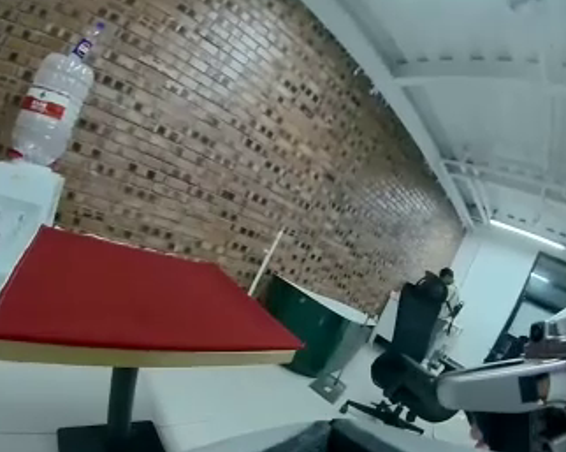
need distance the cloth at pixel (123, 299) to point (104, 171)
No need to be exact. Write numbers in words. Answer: Four feet.
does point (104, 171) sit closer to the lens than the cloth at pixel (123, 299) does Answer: Nope.
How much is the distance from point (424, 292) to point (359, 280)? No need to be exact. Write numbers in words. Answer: Four feet.
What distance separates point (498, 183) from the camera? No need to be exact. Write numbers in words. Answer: Nine feet.
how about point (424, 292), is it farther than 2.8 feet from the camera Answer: Yep.
